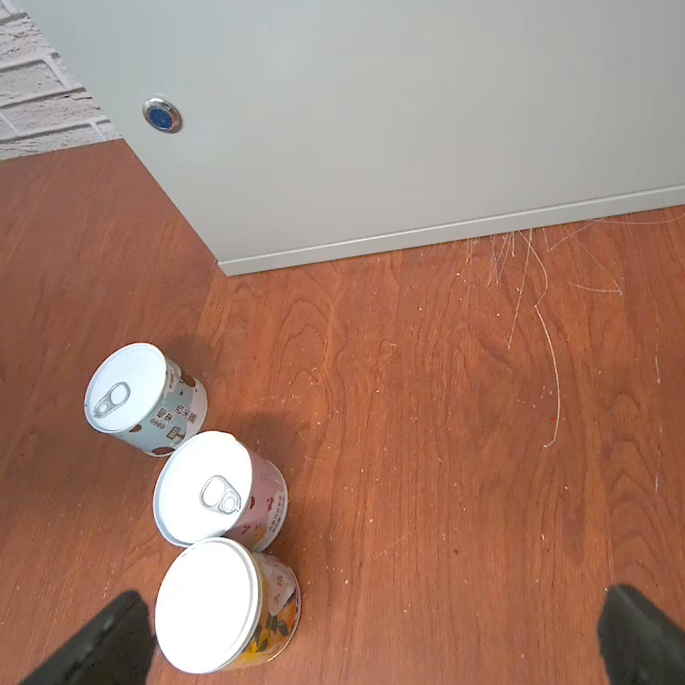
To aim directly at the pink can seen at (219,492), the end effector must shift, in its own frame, down.
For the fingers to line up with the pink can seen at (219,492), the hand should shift 10.2cm left.
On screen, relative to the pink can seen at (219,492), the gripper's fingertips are lower.
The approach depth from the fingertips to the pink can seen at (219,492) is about 18.2cm.
